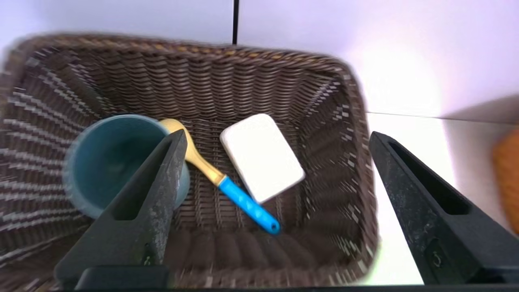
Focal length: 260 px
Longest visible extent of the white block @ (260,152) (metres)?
0.088 metres
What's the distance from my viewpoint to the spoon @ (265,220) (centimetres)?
27.5 centimetres
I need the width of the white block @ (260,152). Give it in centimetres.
6.2 centimetres
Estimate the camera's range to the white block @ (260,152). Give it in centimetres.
28.2 centimetres
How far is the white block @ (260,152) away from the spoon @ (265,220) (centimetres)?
7.2 centimetres
